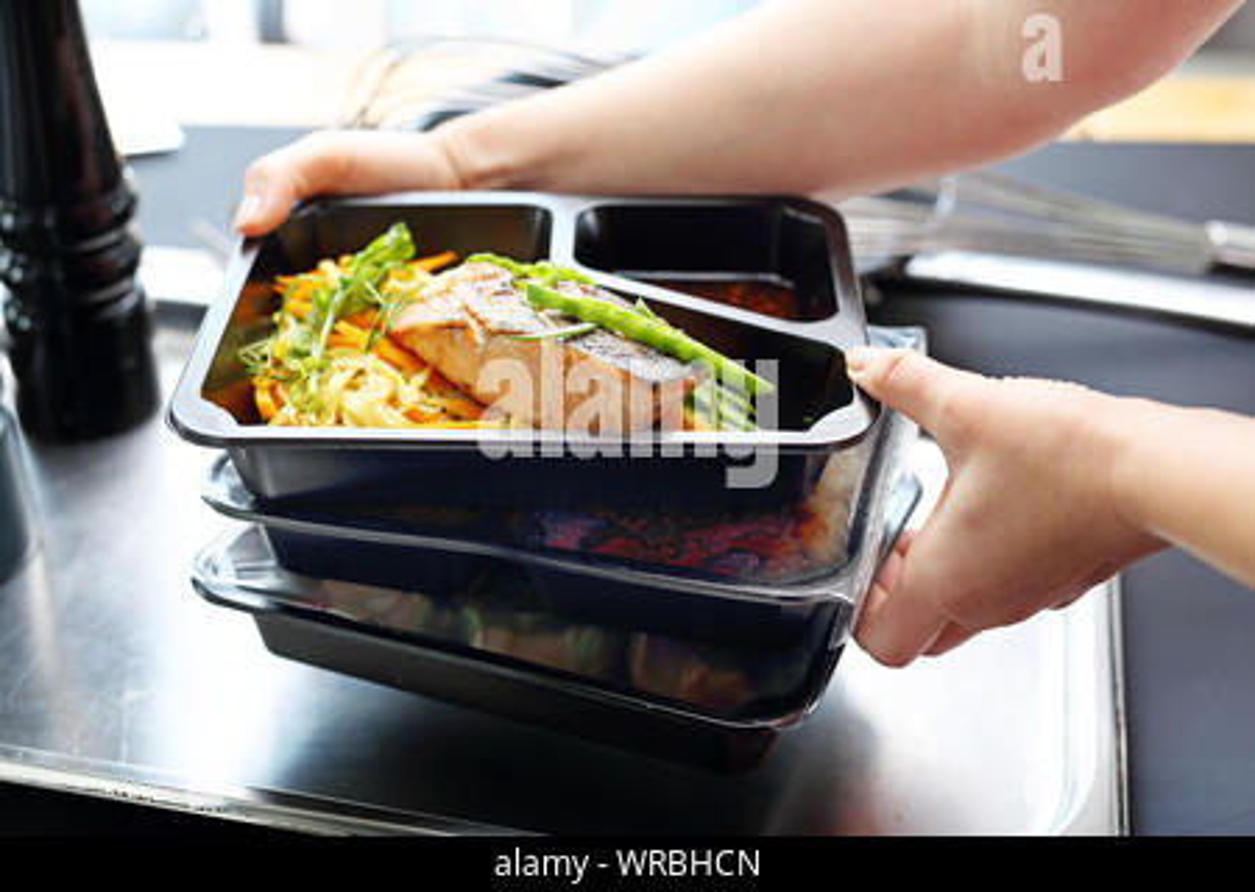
Physically, the lunch box tray at pixel (545, 656) is about 8.5 in in length.
A gripper closing on the salmon fillet needs an opening of about 1.8 in.
The stacked food container at pixel (573, 517) has a depth from the camera of 25.4 in.
The overall length of the salmon fillet works out to 3.7 in.
Side to side, the width of the stacked food container at pixel (573, 517) is about 7.0 in.
